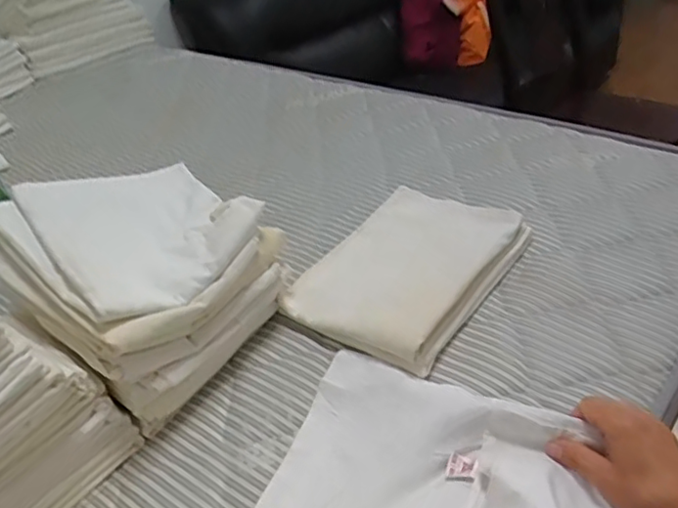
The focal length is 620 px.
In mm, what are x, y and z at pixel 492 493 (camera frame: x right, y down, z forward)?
(123, 192, 475)

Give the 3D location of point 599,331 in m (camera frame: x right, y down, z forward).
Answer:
(0.287, 0.085, 0.649)

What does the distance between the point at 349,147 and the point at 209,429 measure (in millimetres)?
564

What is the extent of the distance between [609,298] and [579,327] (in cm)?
5.8

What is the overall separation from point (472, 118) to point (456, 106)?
47mm

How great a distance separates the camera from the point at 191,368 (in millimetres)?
638

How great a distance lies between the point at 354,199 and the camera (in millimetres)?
928

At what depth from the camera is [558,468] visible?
53.7 centimetres

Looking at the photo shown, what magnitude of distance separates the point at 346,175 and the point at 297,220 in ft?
0.42

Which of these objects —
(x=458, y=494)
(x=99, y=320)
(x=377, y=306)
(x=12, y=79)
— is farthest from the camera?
(x=12, y=79)

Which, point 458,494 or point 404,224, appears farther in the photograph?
point 404,224

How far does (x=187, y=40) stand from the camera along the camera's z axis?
6.161ft

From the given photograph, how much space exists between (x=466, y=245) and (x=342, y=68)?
1.37m

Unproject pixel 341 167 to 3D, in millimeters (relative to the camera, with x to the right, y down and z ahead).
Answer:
(7, -140, 1010)

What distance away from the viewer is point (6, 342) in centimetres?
54.4

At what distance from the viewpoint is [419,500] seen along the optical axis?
51.6 cm

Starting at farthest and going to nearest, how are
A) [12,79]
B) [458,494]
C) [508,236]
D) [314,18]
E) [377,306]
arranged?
[314,18], [12,79], [508,236], [377,306], [458,494]

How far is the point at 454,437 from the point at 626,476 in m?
0.15

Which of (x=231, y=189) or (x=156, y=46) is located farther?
(x=156, y=46)

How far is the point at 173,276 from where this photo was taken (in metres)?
0.64

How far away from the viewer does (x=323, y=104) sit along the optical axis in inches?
46.14

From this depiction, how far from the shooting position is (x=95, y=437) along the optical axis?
0.63 m
